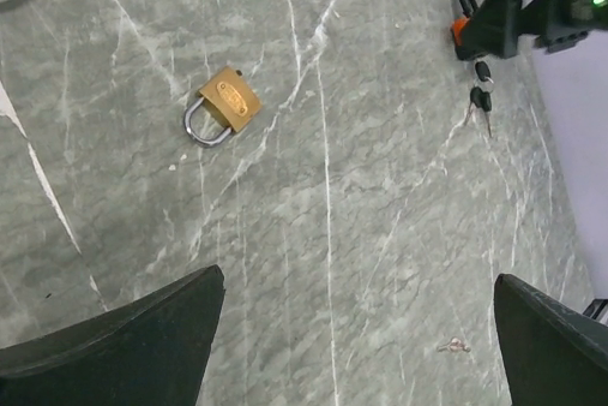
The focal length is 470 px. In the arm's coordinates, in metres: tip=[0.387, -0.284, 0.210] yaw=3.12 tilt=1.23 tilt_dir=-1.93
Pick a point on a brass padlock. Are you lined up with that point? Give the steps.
Brass padlock: at (227, 97)
Where the gripper would land, going straight down: (154, 300)
Offset right in the image ≈ 0.026 m
Offset up in the image ≈ 0.138 m
Image right, in the arm's axes = (cos(yaw), sin(yaw)) = (cos(3.12), sin(3.12)) = (-1.000, 0.022)
Image up, in the arm's axes = (-sin(yaw), cos(yaw)) = (-0.022, -1.000)
Move = offset right * image right + offset up * image up = 0.026 * (-1.000, 0.022) + 0.138 * (-0.022, -1.000) = (-0.029, -0.137) m
New position = tip + move = (0.387, -0.284) + (-0.029, -0.137) = (0.358, -0.421) m
Length of the move = sqrt((-0.029)^2 + (-0.137)^2) = 0.140 m
Lined up (within 0.02 m)? 0.140 >= 0.02, so no
